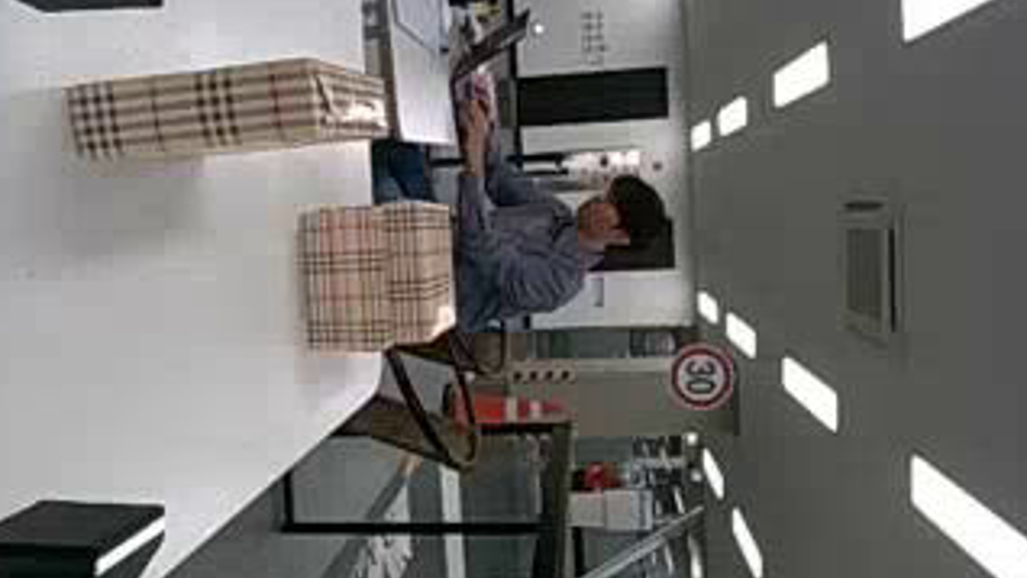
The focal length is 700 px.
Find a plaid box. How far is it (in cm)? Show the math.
Location: (298, 101)
Opposite edges: (222, 68), (231, 148)
Size in the image = sqrt((231 - 222)^2 + (148 - 68)^2) = 81 px
Physical size ≈ 3.1 cm
Distance from the camera = focal length * physical size / size in the image = 700 * 3.1 / 81 = 26.8 cm
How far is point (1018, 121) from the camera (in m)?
2.682
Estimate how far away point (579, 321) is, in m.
7.905
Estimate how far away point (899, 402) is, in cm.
371.0
